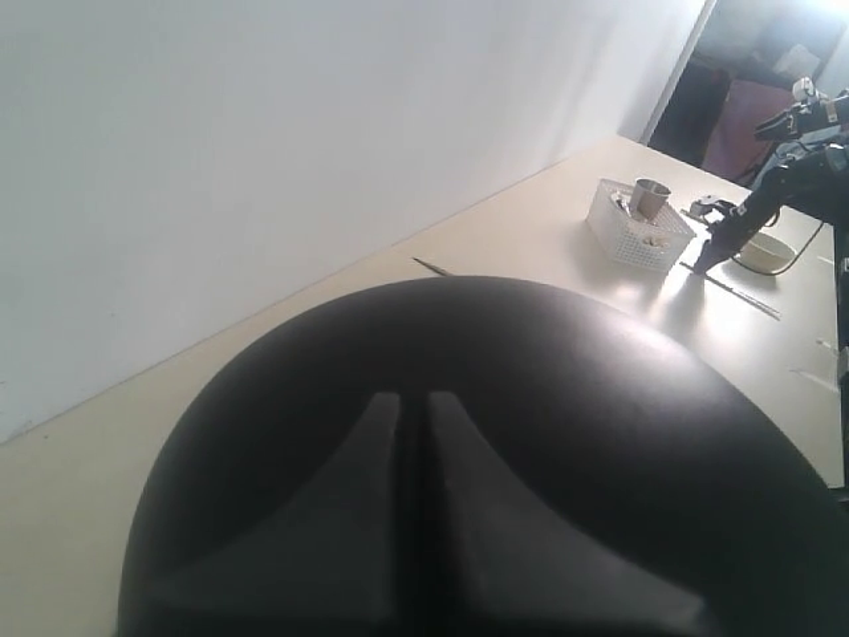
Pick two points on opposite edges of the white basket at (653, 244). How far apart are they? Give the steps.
Actual size ≈ 19.1 cm
Edges: (592, 207), (681, 253)
Apparent size = sqrt((681 - 592)^2 + (253 - 207)^2) = 100 px
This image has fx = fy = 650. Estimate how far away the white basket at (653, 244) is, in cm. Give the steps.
Distance from the camera = focal length * actual size / apparent size = 650 * 19.1 / 100 = 124.2 cm
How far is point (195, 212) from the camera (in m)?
0.598
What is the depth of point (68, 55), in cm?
42.6
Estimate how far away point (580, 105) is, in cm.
139.6
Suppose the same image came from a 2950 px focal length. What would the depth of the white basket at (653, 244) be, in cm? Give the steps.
Distance from the camera = focal length * actual size / apparent size = 2950 * 19.1 / 100 = 563.5 cm
